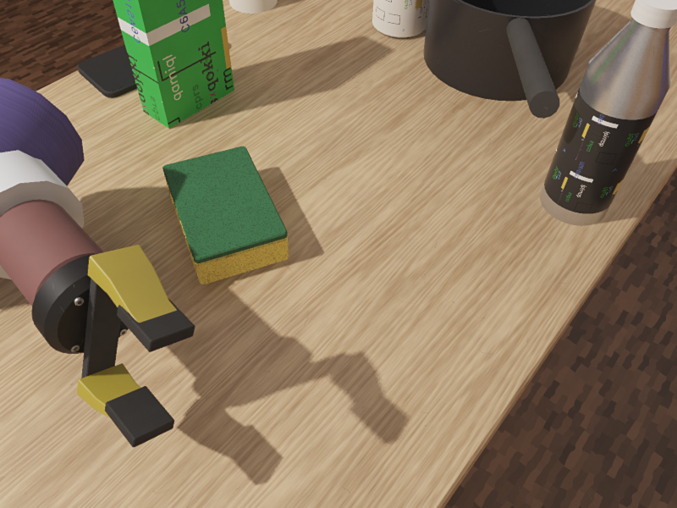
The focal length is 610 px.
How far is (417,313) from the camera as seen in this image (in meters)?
0.47

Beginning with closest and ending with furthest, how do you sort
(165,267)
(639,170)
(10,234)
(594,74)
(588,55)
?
(10,234)
(594,74)
(165,267)
(639,170)
(588,55)

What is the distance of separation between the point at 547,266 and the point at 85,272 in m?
0.35

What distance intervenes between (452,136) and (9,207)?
0.40m

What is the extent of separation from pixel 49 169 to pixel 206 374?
6.83 inches

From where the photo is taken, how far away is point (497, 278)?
1.618ft

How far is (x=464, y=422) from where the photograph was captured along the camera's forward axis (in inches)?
16.24

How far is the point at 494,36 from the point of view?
1.957ft

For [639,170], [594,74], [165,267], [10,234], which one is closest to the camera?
[10,234]

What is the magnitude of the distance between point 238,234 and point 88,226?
14.4cm

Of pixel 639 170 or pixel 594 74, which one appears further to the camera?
pixel 639 170

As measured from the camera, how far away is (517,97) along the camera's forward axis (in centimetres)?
64.7

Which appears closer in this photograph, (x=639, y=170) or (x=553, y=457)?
(x=639, y=170)

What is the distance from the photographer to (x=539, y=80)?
1.522 feet

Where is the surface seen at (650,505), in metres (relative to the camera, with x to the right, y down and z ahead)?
(0.643, 0.519, 1.261)

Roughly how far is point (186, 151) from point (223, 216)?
0.13 m

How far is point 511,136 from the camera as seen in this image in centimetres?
61.1

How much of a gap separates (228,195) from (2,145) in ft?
0.55

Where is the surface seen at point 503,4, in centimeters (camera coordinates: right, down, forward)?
(19.8, -30.0, 73.5)

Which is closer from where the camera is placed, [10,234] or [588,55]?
[10,234]

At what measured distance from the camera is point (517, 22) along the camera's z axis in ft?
1.86

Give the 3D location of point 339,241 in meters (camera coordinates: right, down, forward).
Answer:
(0.001, -0.010, 0.516)

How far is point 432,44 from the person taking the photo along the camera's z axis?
0.66 metres
